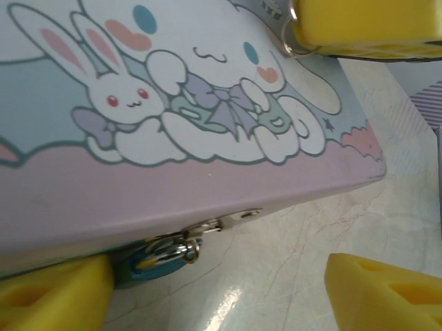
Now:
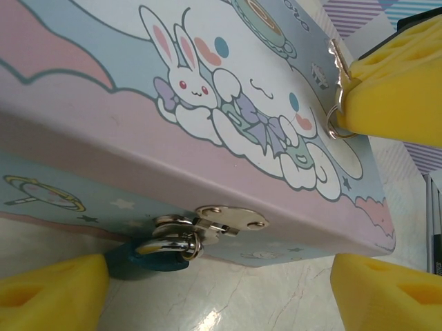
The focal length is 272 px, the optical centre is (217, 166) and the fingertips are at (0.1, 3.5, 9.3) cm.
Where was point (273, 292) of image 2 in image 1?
[270, 248]
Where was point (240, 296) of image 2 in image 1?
[235, 254]
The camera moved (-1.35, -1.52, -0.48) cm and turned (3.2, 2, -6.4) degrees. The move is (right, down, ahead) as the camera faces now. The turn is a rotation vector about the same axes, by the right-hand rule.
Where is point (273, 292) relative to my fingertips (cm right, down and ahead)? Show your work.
Same point in image 1: (270, 248)
Lens distortion: small
Corrected for the turn = (270, 248) rotated by (-3.2, -2, 6.4) degrees = (251, 269)
Shift in y = 269 - 292 = -23 px
Pixels from centre = 269 - 166 = 103 px
Depth = (focal length * move down - pixels from centre * move ahead) / shift = (272 * (-1.52) - 103 * (-0.48)) / (-23) = (-413.44 - (-49.44)) / (-23) = -364 / (-23) = 15.8 cm
Right of the camera = (x - centre x) * depth / focal length = (273 - 217) * 15.8 / 272 = 3.3 cm
Down from the camera = (y - centre y) * depth / focal length = (292 - 166) * 15.8 / 272 = 7.3 cm
Offset = (right, down, depth) - fingertips = (3.3, 7.3, 15.8) - (0.1, 3.5, 9.3) = (3.2, 3.8, 6.5) cm
Would closing now pinch that exact spot? no
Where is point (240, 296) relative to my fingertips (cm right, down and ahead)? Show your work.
Same point in image 1: (235, 254)
Lens distortion: small
Corrected for the turn = (235, 254) rotated by (-3.2, -2, 6.4) degrees = (215, 272)
Shift in x = 215 - 240 = -25 px
Pixels from centre = 215 - 217 = -2 px
Depth = (focal length * move right - pixels from centre * move ahead) / shift = (272 * (-1.35) - (-2) * (-0.48)) / (-25) = (-367.2 - 0.96) / (-25) = -368.16 / (-25) = 14.7 cm
Right of the camera = (x - centre x) * depth / focal length = (240 - 217) * 14.7 / 272 = 1.2 cm
Down from the camera = (y - centre y) * depth / focal length = (296 - 166) * 14.7 / 272 = 7.0 cm
Offset = (right, down, depth) - fingertips = (1.2, 7.0, 14.7) - (0.1, 3.5, 9.3) = (1.1, 3.5, 5.4) cm
Would closing now pinch that exact spot? no
